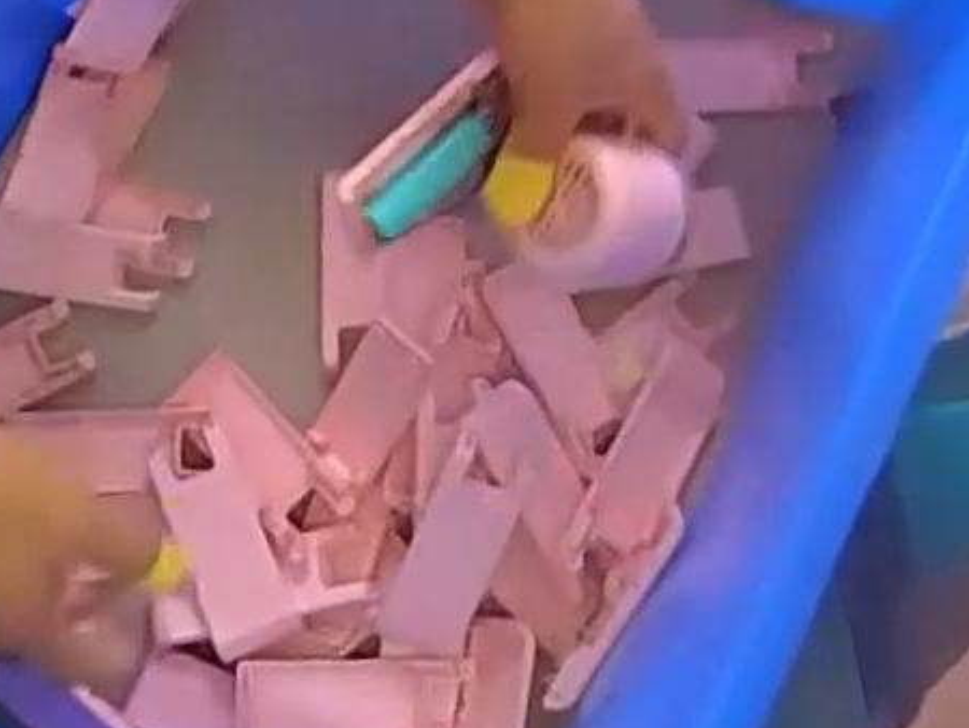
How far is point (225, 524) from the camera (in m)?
0.615
